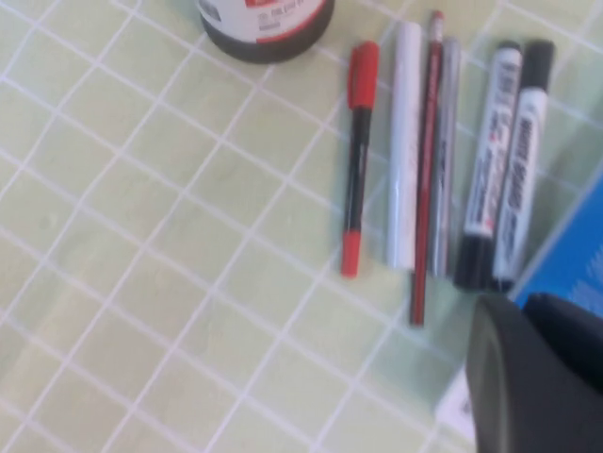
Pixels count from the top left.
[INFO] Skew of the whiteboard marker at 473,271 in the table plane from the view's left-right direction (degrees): 79°
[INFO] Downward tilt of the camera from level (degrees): 79°
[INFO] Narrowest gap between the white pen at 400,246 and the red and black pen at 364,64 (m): 0.010 m
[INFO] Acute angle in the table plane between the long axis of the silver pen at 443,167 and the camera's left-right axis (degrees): 84°
